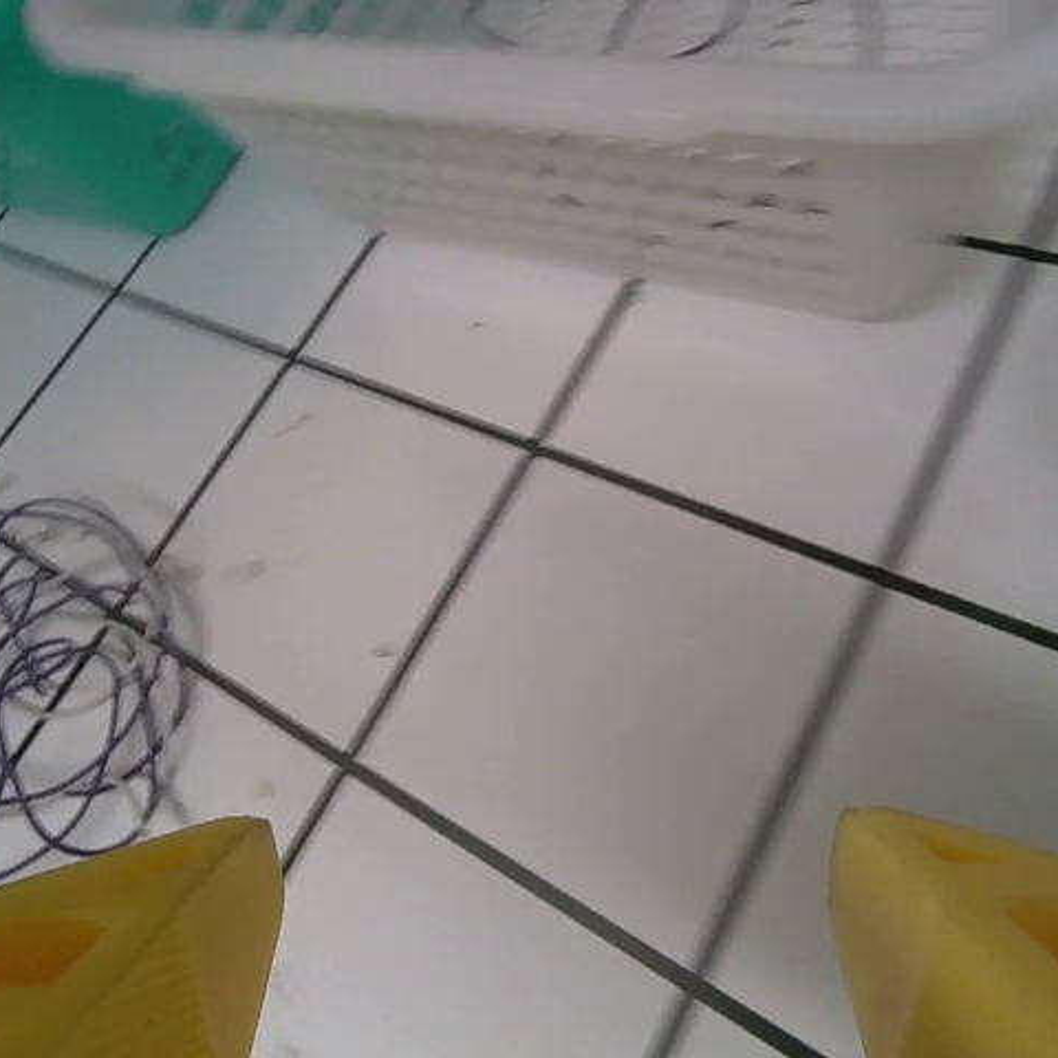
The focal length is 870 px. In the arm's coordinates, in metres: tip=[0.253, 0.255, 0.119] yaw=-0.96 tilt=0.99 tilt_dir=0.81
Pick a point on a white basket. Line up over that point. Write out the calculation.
White basket: pixel (763, 148)
Going straight down, the gripper lands at: (701, 932)
Error right in the picture ≈ 0.037 m
Error up in the picture ≈ 0.112 m
Picture right, in the arm's axes = (cos(yaw), sin(yaw)) = (cos(-0.96), sin(-0.96)) = (0.574, -0.819)
Picture up, in the arm's axes = (-sin(yaw), cos(yaw)) = (0.819, 0.574)
Move = error right · picture right + error up · picture up = 0.037 · (0.574, -0.819) + 0.112 · (0.819, 0.574) = (0.113, 0.034) m
New position = tip + move = (0.253, 0.255) + (0.113, 0.034) = (0.366, 0.289) m
Distance to move = √(0.113² + 0.034²) = 0.118 m
Lined up before the move (within 0.02 m)? 0.118 ≥ 0.02, so no
